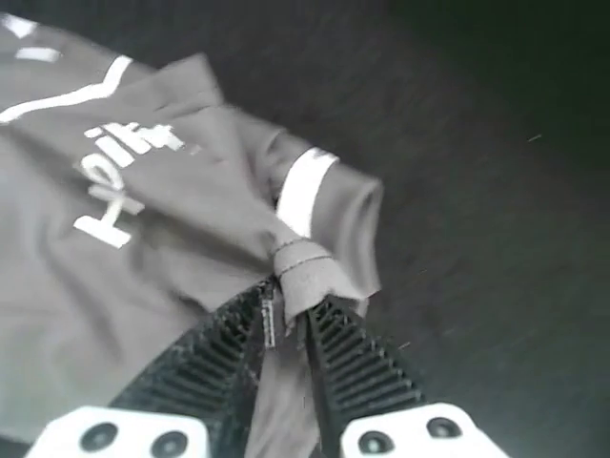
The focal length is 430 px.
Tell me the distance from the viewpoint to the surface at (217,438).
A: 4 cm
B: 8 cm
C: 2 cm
B: 8 cm

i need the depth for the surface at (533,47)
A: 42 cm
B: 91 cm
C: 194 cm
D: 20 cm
D: 20 cm

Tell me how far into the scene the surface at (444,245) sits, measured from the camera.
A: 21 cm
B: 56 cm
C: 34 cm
A: 21 cm

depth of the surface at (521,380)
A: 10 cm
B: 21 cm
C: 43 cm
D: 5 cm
B: 21 cm

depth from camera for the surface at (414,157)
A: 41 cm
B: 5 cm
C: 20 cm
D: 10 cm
C: 20 cm

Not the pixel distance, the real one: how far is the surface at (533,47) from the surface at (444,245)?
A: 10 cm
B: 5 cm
A: 10 cm

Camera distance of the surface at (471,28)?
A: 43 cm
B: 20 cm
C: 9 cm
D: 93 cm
B: 20 cm

